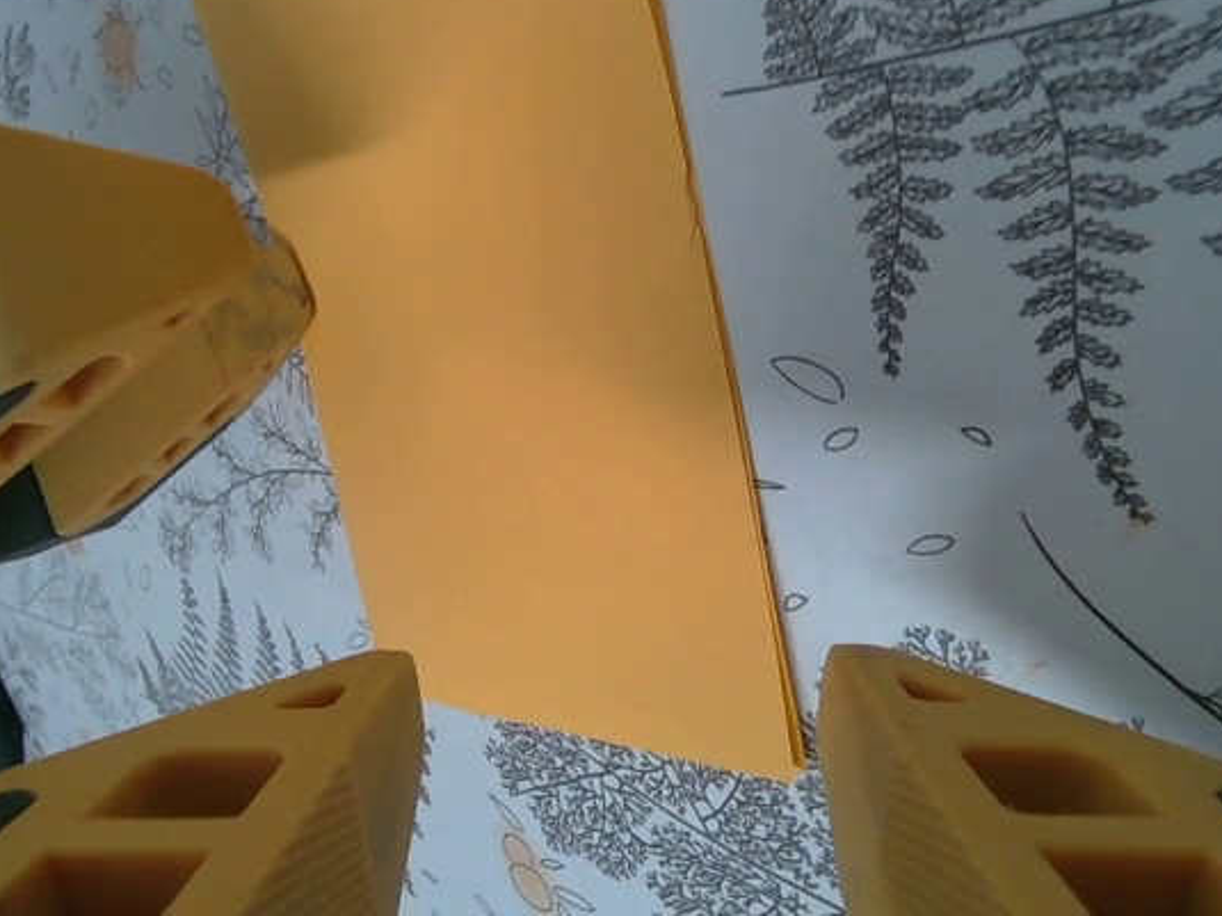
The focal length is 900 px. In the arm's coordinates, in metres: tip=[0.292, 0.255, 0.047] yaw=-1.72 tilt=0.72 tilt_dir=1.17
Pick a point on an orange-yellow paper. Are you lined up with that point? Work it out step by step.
Orange-yellow paper: pixel (428, 26)
Where the gripper would land if it went straight down: (782, 573)
Gap right in the picture ≈ -0.061 m
Gap up in the picture ≈ 0.070 m
Picture right, in the arm's axes = (cos(yaw), sin(yaw)) = (cos(-1.72), sin(-1.72)) = (-0.149, -0.989)
Picture up, in the arm's axes = (-sin(yaw), cos(yaw)) = (0.989, -0.149)
Move = gap right * picture right + gap up * picture up = -0.061 * (-0.149, -0.989) + 0.070 * (0.989, -0.149) = (0.078, 0.050) m
New position = tip + move = (0.292, 0.255) + (0.078, 0.050) = (0.370, 0.305) m
Distance to move = sqrt(0.078^2 + 0.050^2) = 0.093 m
Lined up (within 0.02 m)? 0.093 >= 0.02, so no
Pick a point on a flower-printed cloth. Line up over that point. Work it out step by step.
Flower-printed cloth: pixel (1013, 69)
Where the gripper would land if it went straight down: (782, 573)
Gap right in the picture ≈ 0.022 m
Gap up in the picture ≈ 0.062 m
Picture right, in the arm's axes = (cos(yaw), sin(yaw)) = (cos(-1.72), sin(-1.72)) = (-0.149, -0.989)
Picture up, in the arm's axes = (-sin(yaw), cos(yaw)) = (0.989, -0.149)
Move = gap right * picture right + gap up * picture up = 0.022 * (-0.149, -0.989) + 0.062 * (0.989, -0.149) = (0.058, -0.031) m
New position = tip + move = (0.292, 0.255) + (0.058, -0.031) = (0.350, 0.224) m
Distance to move = sqrt(0.058^2 + (-0.031)^2) = 0.066 m
Lined up before moving (within 0.02 m)? 0.066 >= 0.02, so no
